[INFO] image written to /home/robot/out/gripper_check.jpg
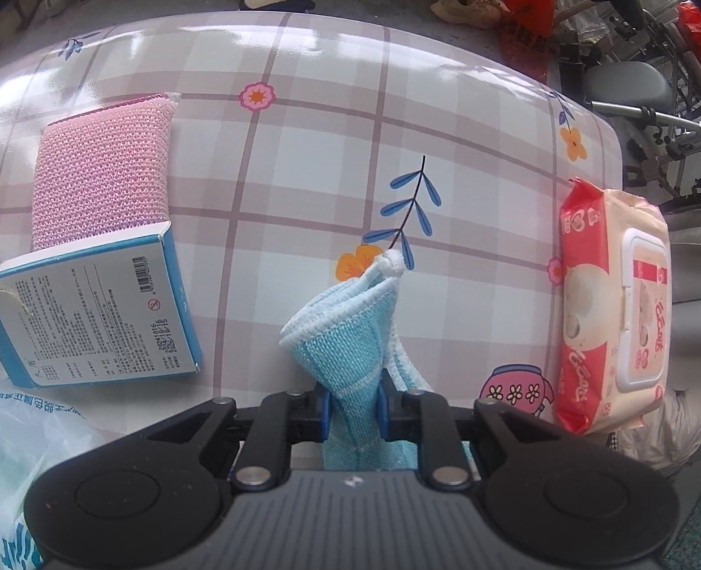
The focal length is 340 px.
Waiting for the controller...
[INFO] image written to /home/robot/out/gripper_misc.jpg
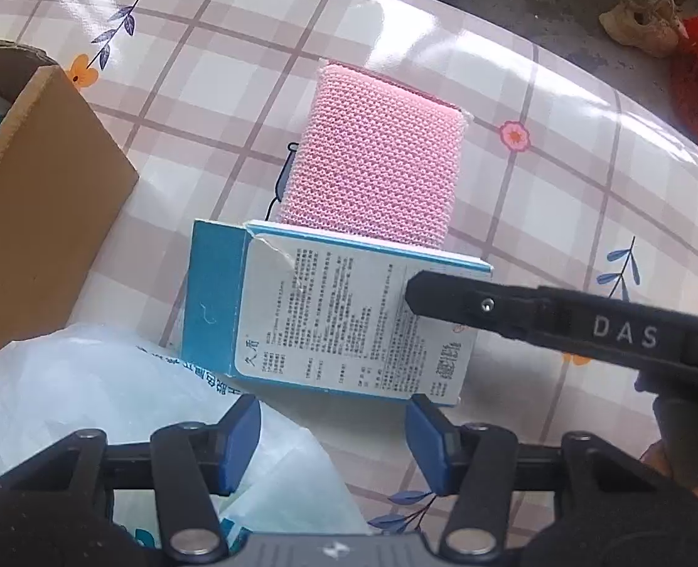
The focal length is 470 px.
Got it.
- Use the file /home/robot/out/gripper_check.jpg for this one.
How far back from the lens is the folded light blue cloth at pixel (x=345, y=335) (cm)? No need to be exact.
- 11 centimetres.
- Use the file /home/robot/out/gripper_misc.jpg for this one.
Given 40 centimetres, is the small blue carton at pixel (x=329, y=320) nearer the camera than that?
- Yes.
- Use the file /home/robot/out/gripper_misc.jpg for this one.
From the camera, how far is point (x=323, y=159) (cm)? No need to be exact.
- 22 centimetres.
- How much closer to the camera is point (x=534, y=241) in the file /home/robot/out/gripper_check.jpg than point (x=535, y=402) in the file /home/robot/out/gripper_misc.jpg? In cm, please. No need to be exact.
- 4 centimetres.
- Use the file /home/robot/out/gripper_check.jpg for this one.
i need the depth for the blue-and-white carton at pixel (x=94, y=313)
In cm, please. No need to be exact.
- 12 centimetres.
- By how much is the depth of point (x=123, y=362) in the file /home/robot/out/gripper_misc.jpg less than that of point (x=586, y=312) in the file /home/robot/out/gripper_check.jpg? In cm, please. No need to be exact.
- 3 centimetres.
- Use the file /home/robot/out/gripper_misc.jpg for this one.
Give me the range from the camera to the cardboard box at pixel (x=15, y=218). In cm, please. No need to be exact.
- 15 centimetres.
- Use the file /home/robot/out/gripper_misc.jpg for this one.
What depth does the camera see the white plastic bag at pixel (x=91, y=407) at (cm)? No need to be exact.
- 13 centimetres.
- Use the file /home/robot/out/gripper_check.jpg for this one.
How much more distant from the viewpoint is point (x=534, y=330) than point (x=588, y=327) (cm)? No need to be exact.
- 3 centimetres.
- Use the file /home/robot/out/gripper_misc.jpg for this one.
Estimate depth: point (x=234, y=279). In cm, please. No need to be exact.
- 19 centimetres.
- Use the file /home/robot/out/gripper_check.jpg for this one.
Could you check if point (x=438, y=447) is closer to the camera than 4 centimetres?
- No.
